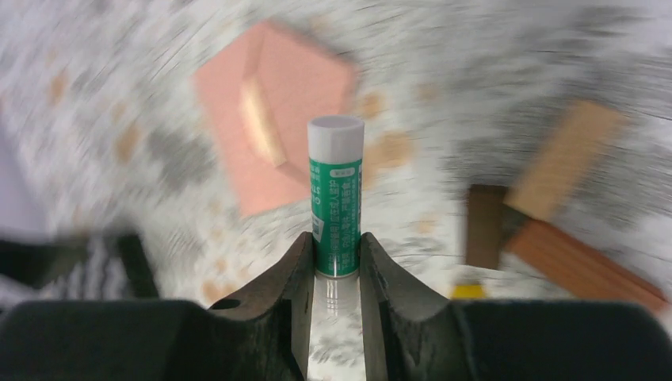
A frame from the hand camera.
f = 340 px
(1) Which is the far one, the spot at pixel (x=303, y=332) or the spot at pixel (x=304, y=71)?
Solution: the spot at pixel (x=304, y=71)
(2) Give a pixel on the salmon-pink envelope, and its distance along the optical axis in cm.
Solution: (x=297, y=83), 30.0 cm
(3) Measure the straight-line distance from the green glue stick at (x=336, y=190) to the spot at pixel (x=439, y=149). Report lengths in cm.
Solution: approx. 16.0 cm
